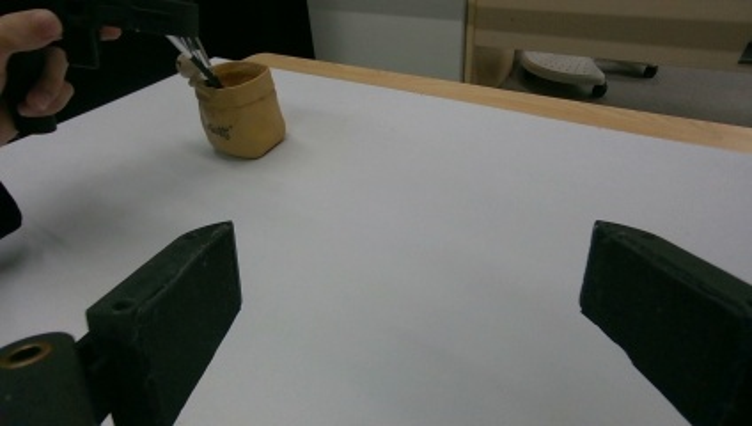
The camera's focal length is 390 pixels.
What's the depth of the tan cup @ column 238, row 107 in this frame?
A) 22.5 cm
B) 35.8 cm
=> B
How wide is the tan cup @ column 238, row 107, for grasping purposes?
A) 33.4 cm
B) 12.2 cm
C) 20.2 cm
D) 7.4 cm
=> D
